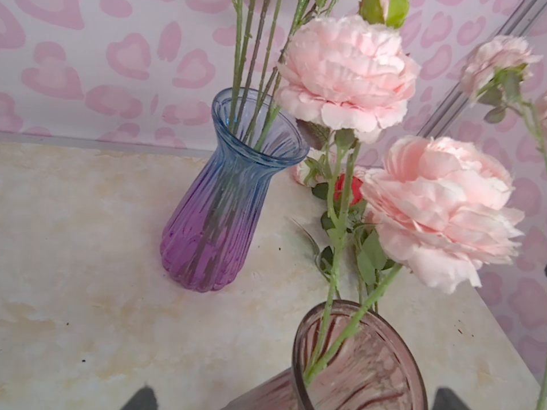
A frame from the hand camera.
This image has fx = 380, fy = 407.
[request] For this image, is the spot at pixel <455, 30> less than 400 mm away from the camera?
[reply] no
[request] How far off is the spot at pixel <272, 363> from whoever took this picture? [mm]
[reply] approx. 462 mm
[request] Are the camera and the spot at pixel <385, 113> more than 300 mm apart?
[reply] no
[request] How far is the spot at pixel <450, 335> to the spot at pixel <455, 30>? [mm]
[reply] approx. 502 mm
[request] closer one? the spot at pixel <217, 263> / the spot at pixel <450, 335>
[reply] the spot at pixel <217, 263>
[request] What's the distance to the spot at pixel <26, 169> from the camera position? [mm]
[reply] approx. 490 mm
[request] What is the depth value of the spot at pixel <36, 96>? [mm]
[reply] approx. 514 mm
